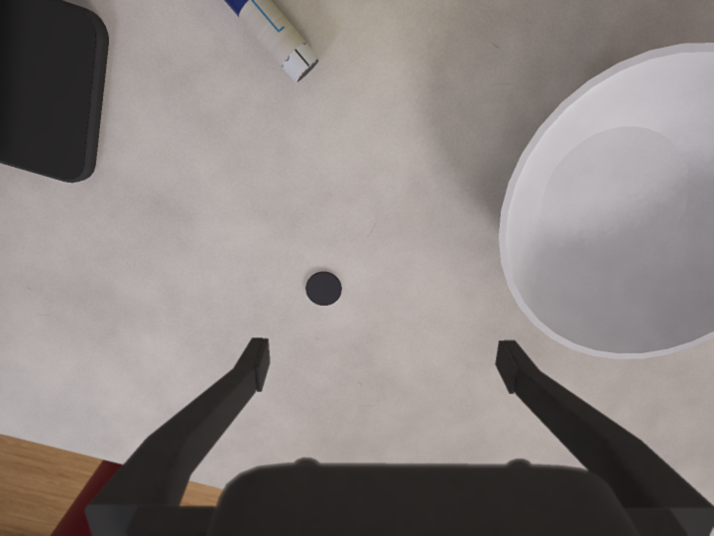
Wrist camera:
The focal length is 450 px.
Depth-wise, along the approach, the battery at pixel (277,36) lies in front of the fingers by 83 mm.
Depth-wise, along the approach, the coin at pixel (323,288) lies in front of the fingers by 91 mm.
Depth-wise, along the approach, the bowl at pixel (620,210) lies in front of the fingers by 90 mm.
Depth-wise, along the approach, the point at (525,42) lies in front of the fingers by 97 mm.
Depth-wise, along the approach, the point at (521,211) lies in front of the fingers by 79 mm.
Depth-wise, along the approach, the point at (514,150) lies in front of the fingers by 95 mm.
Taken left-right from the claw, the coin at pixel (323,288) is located 25 mm to the left.
